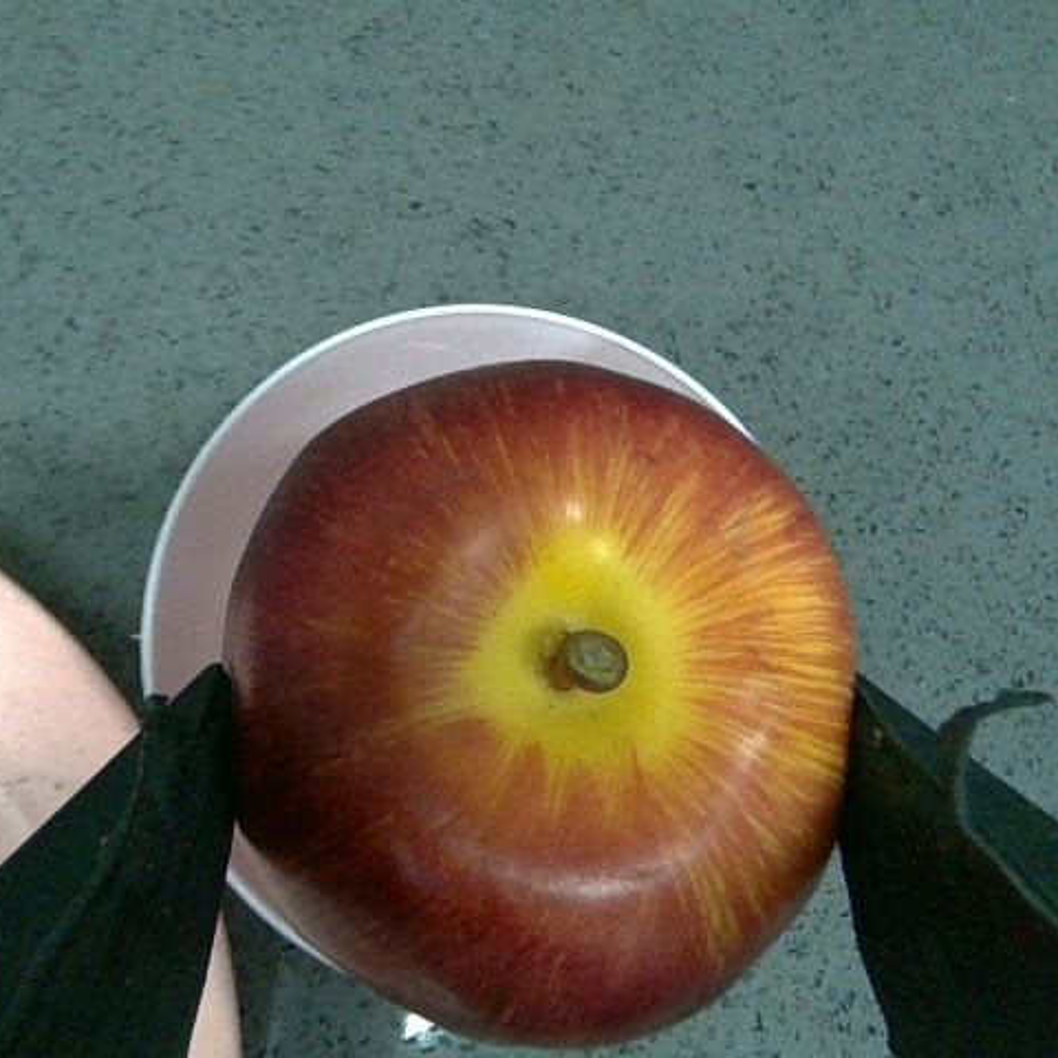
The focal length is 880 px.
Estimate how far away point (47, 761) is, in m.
0.162
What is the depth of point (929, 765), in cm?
8.1
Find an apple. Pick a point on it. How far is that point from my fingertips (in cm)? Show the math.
Where the fingertips would meet: pixel (531, 702), depth ~ 10.2 cm
Apple: pixel (538, 640), depth ~ 8.6 cm
Ahead = object depth - fingertip depth = 8.6 - 10.2 = -1.6 cm
Right of the fingertips ~ -0.1 cm
Down from the fingertips ~ -0.9 cm
Total distance = sqrt(ahead**2 + right**2 + down**2) = sqrt((-1.6)**2 + (-0.1)**2 + (-0.9)**2) = 1.8 cm
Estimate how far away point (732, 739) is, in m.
0.085
